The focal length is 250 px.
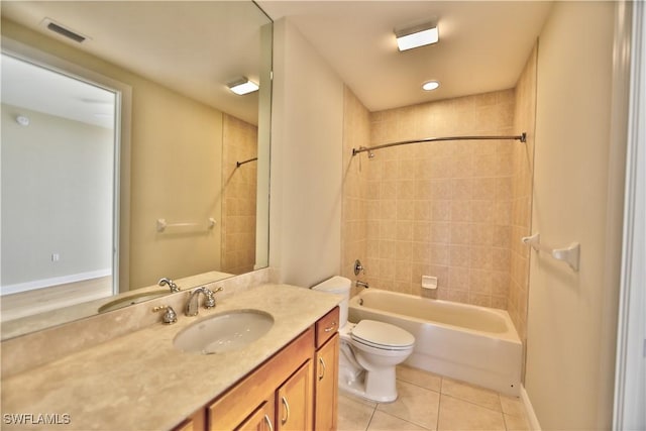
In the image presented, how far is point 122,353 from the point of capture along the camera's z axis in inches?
31.3

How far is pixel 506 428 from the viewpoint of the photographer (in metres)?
1.55

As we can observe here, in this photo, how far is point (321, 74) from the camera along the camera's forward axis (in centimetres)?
202

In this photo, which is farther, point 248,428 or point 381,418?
point 381,418

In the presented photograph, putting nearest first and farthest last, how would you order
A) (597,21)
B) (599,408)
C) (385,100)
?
(599,408)
(597,21)
(385,100)

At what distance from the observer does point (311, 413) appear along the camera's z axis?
1.12 meters

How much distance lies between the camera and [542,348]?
4.72 feet

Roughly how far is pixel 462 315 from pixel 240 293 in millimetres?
2241

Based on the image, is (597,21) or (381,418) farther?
(381,418)

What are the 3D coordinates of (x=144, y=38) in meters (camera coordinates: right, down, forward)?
(-0.78, -0.77, 1.09)

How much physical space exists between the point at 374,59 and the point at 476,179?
153cm

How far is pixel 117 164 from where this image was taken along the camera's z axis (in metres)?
0.99

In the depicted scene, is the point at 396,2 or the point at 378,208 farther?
the point at 378,208

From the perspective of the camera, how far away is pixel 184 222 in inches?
49.9

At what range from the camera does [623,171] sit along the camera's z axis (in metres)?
0.75

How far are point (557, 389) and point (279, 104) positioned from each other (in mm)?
2140

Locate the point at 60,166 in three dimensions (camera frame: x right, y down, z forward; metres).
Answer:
(-0.87, -0.16, 0.83)

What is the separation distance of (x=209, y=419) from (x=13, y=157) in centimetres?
91

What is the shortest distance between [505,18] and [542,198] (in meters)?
1.14

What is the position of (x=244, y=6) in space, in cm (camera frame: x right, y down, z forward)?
(-46, -123, 147)

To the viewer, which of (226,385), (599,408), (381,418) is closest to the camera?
(226,385)

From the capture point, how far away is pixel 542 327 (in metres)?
1.45

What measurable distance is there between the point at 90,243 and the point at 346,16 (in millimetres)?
1810
